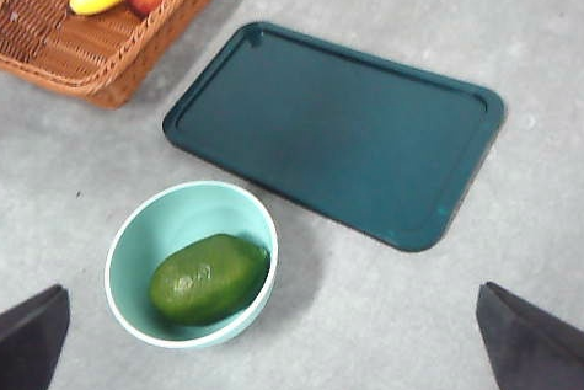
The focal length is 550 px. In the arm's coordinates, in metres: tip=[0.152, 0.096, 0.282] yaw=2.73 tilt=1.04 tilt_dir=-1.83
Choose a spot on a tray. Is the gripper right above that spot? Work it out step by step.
Tray: at (337, 131)
Going straight down, the gripper lands: below the picture
Offset right in the picture ≈ -0.004 m
Offset up in the picture ≈ 0.260 m
Picture right, in the arm's axes = (cos(yaw), sin(yaw)) = (cos(2.73), sin(2.73)) = (-0.916, 0.400)
Picture up, in the arm's axes = (-sin(yaw), cos(yaw)) = (-0.400, -0.916)
Move = offset right · picture right + offset up · picture up = -0.004 · (-0.916, 0.400) + 0.260 · (-0.400, -0.916) = (-0.100, -0.240) m
Goal = tip + move = (0.152, 0.096) + (-0.100, -0.240) = (0.052, -0.144) m
Distance to move = √((-0.100)² + (-0.240)²) = 0.260 m
Lined up (within 0.02 m)? 0.260 ≥ 0.02, so no
